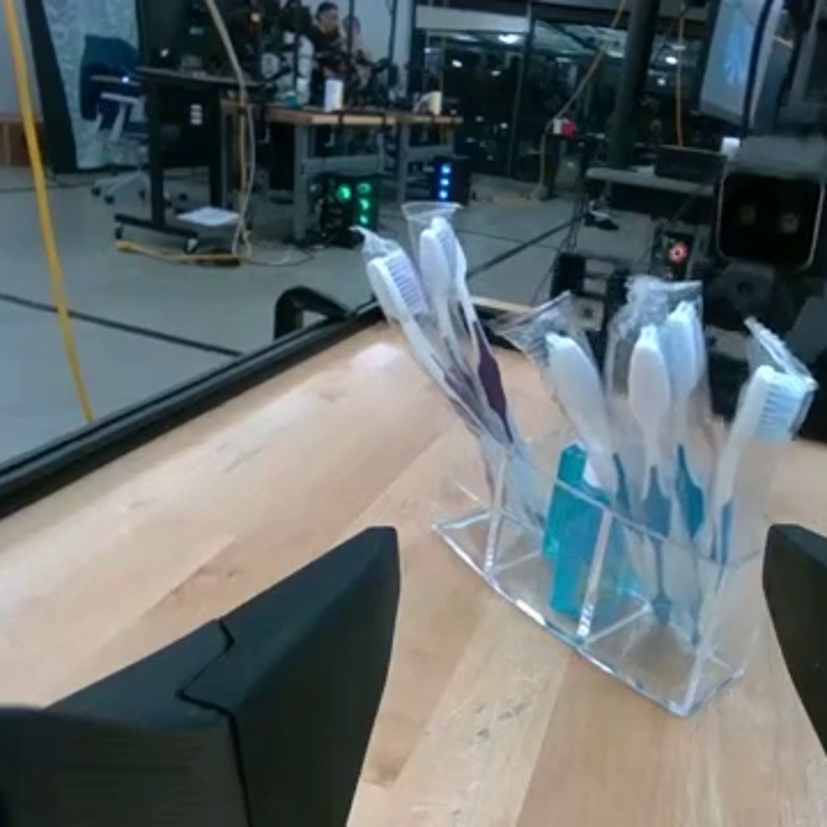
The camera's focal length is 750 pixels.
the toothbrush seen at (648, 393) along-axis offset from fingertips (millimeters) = 162
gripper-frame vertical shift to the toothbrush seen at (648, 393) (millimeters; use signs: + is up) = -28
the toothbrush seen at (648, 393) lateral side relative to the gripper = right
